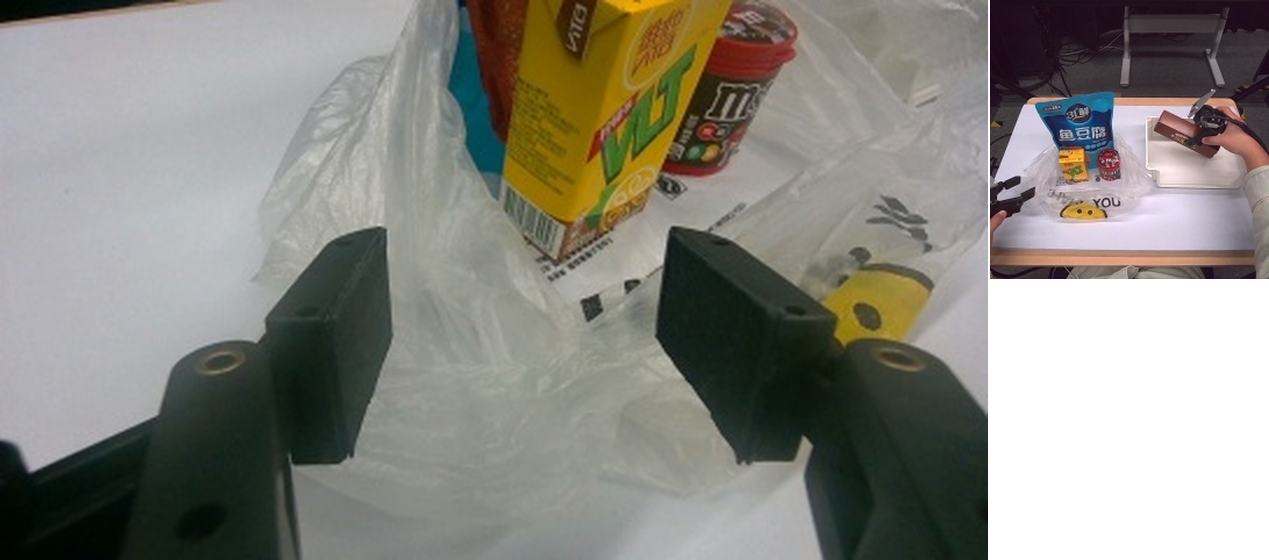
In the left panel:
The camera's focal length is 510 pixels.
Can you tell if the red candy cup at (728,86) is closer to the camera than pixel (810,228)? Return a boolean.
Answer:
False
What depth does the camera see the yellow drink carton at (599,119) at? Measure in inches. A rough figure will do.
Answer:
Roughly 7 inches from the viewpoint.
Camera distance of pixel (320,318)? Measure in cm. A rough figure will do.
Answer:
Roughly 7 centimeters from the viewpoint.
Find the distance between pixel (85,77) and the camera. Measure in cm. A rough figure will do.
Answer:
Estimated at 28 centimeters.
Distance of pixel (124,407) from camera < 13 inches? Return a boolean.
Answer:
True
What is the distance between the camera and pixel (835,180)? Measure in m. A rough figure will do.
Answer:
Pixel (835,180) sits about 0.21 meters away.
